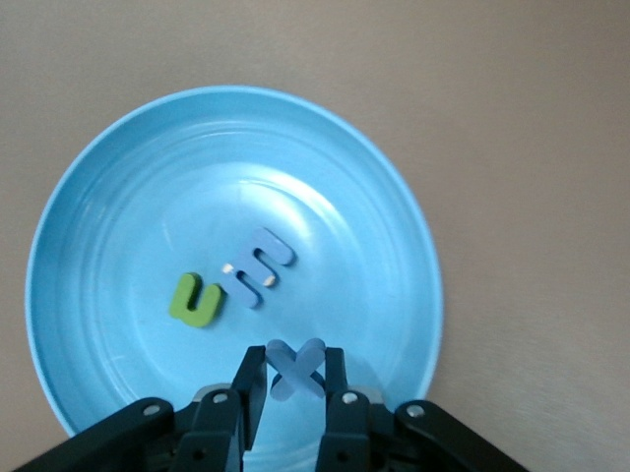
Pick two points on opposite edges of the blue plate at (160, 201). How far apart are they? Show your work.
True size ≈ 19.1 cm
Opposite edges: (27, 269), (429, 237)
Size in pixels = √((429 - 27)² + (269 - 237)²) = 403 px
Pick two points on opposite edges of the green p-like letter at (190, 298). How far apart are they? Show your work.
True size ≈ 2.4 cm
Opposite edges: (176, 291), (217, 311)
Size in pixels = √((217 - 176)² + (311 - 291)²) = 46 px
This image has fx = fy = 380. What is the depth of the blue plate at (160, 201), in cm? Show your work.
Distance from the camera = focal length · true size / size in pixels = 380 · 19.1 / 403 = 18.0 cm
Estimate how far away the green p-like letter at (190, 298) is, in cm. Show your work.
Distance from the camera = focal length · true size / size in pixels = 380 · 2.4 / 46 = 19.8 cm
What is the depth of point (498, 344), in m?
0.18
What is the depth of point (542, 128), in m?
0.18
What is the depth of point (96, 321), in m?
0.20
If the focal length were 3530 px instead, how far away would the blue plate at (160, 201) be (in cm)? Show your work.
Distance from the camera = focal length · true size / size in pixels = 3530 · 19.1 / 403 = 167.3 cm
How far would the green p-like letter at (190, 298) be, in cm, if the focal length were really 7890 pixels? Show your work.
Distance from the camera = focal length · true size / size in pixels = 7890 · 2.4 / 46 = 411.7 cm
